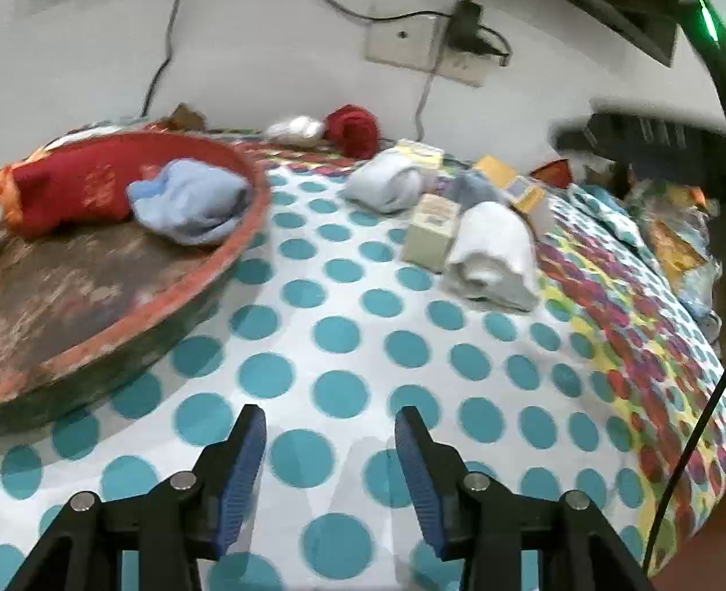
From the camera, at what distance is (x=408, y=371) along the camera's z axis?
0.17 metres

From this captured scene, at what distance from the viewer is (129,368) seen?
0.412 feet

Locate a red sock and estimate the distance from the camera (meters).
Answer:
(71, 192), 0.176 meters

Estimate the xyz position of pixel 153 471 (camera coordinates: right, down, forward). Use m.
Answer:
(-0.076, 0.064, 0.101)

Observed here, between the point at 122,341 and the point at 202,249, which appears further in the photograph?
the point at 202,249

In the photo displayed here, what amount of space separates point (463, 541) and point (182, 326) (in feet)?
0.47

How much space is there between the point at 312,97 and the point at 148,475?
0.47 metres

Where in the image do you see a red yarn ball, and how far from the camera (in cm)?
(351, 129), 36.6 cm

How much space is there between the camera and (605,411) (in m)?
0.17

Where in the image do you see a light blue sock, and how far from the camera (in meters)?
(191, 201), 0.186 meters

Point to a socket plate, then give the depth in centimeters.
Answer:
[425, 49], 38.7 centimeters

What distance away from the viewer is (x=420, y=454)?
89mm

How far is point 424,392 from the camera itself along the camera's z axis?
158 mm

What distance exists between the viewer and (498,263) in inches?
7.80

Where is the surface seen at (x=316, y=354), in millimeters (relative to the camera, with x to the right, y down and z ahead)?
(-22, 28, 163)

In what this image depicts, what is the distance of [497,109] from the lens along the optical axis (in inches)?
17.88

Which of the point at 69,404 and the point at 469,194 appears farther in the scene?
the point at 469,194

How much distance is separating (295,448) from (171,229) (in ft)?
0.47

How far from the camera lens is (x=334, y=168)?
35.1cm

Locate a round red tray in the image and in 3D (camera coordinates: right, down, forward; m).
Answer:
(243,244), at (-0.053, -0.024, 0.152)

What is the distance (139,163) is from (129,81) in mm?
280
